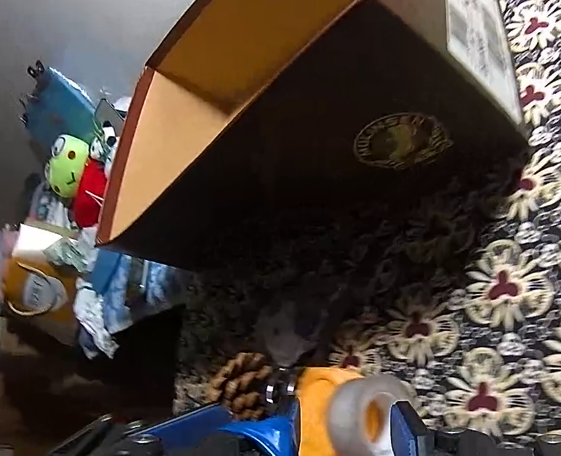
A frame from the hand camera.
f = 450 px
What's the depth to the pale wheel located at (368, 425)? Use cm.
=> 18 cm
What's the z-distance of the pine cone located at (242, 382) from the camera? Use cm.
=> 26 cm
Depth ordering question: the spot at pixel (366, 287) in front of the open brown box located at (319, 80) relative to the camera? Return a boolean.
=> false
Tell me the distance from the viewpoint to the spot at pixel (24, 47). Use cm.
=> 80 cm
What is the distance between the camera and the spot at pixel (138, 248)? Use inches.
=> 13 in
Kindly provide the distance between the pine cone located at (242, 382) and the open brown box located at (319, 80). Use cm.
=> 18 cm
